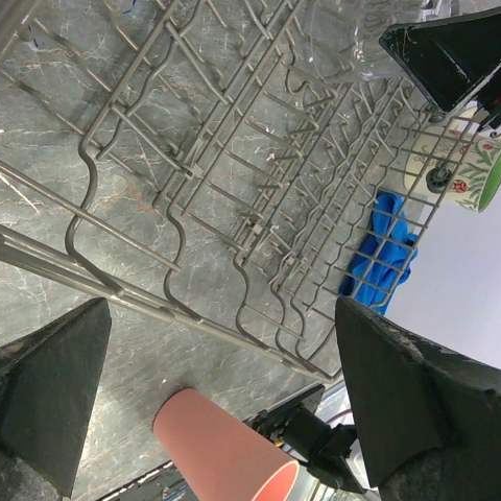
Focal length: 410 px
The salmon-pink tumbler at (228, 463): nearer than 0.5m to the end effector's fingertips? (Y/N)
Y
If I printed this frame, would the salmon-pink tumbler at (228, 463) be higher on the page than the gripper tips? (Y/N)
N
